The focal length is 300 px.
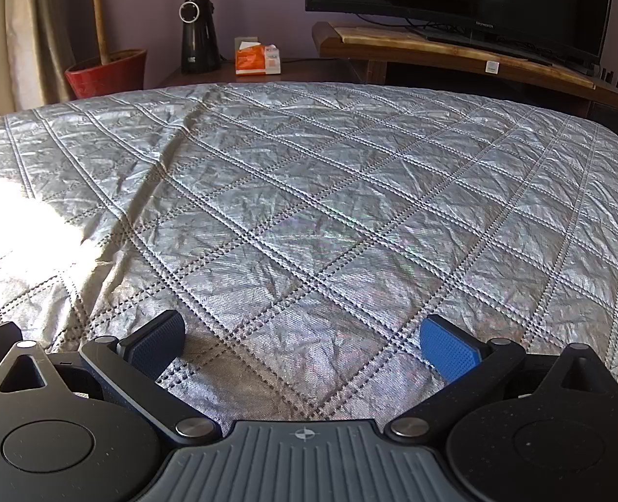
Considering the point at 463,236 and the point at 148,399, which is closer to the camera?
the point at 148,399

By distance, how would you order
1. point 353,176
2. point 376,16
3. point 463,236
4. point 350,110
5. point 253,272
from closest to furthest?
1. point 253,272
2. point 463,236
3. point 353,176
4. point 350,110
5. point 376,16

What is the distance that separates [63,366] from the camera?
74 mm

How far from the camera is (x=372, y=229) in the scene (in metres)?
0.199

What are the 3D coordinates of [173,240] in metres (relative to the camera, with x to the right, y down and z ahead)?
(-0.077, -0.005, 0.186)

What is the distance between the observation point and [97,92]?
749 mm

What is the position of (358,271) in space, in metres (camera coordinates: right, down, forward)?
(0.025, 0.010, 0.174)

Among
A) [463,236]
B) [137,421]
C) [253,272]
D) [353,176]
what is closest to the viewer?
[137,421]

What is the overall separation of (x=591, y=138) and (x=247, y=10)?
1.140 metres

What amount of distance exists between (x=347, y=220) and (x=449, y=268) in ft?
0.216

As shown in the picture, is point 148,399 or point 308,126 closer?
point 148,399

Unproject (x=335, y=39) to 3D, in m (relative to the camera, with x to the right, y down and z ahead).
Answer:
(0.066, -0.513, 0.731)

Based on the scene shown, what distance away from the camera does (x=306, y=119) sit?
0.318m

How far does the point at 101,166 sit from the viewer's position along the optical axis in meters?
0.249

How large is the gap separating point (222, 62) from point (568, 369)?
1230mm

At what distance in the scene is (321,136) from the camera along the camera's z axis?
0.288 meters

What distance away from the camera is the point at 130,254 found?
17.6 cm

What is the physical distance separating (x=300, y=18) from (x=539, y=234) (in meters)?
1.183

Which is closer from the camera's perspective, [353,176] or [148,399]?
[148,399]

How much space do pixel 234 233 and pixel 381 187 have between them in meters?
0.104

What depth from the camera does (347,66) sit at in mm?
981

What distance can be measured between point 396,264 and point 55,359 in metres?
0.157

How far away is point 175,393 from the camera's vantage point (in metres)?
0.121
